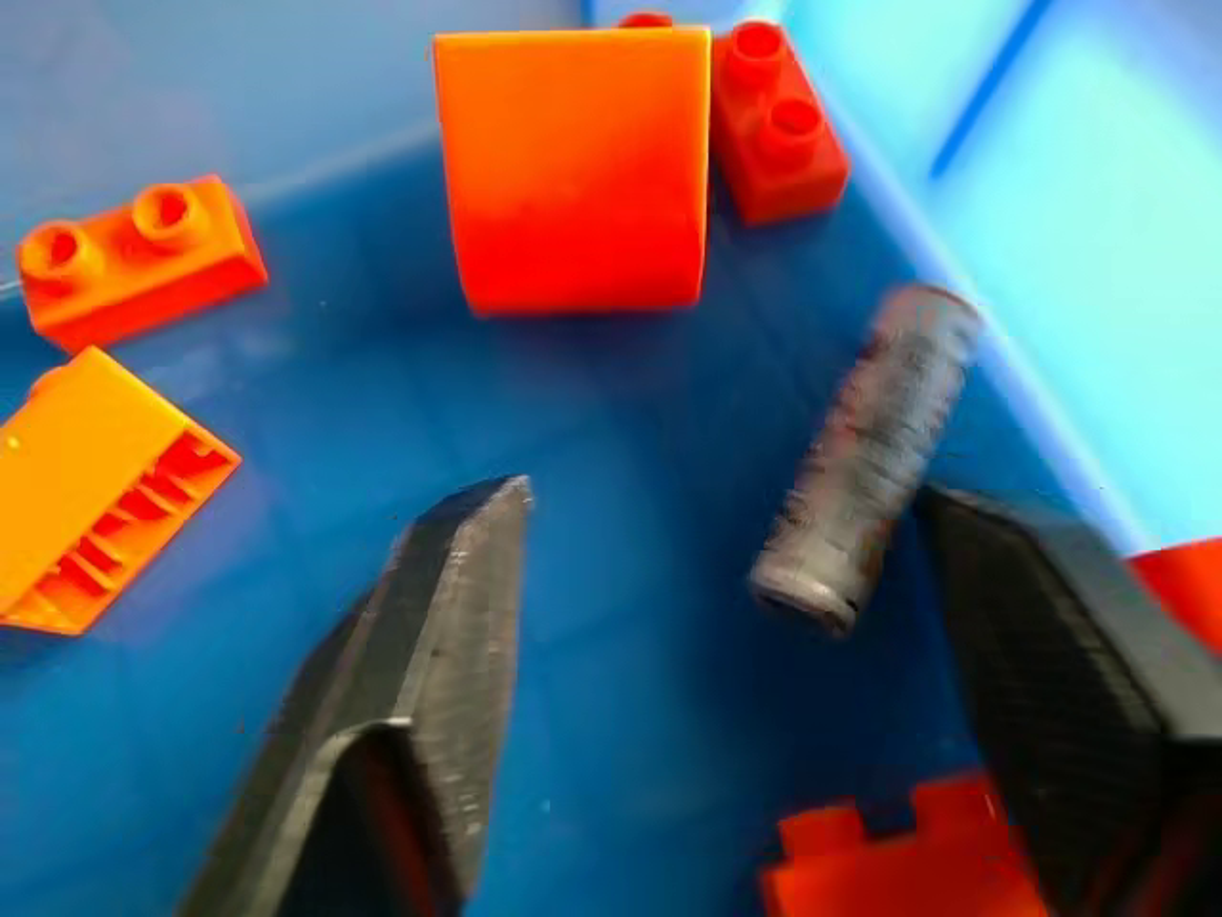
From the camera's angle, does the orange curved block at (575, 161) head right if it's pushed at the battery at (863, 461)?
[1] no
[2] yes
Answer: 2
Measuring sideways from the battery at (863, 461), which edge of the frame, right or left, could a ruler reach only in the longest distance?
[1] left
[2] right
Answer: 1
